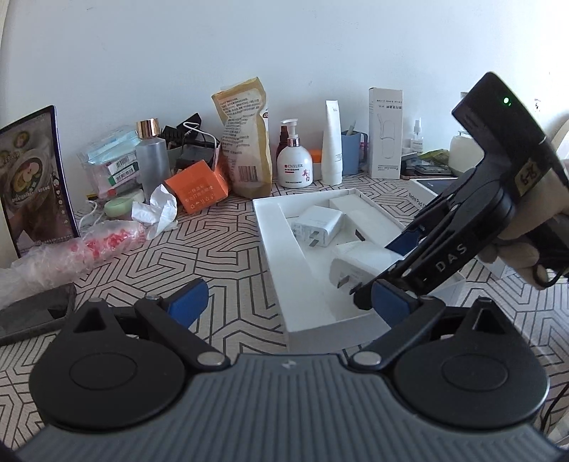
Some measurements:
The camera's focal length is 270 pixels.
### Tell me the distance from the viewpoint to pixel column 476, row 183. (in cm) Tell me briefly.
In this image, the depth of pixel column 476, row 183 is roughly 16.2 cm.

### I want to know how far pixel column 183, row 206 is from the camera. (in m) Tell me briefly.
In camera coordinates, pixel column 183, row 206 has a depth of 0.470 m.

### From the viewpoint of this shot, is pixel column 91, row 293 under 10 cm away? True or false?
False.

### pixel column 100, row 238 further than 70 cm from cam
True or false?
False.

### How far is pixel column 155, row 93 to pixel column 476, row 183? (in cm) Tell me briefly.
A string stretched from pixel column 155, row 93 to pixel column 476, row 183 would measure 67.1 cm.

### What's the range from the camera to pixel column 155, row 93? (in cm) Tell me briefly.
Pixel column 155, row 93 lies at roughly 54.6 cm from the camera.

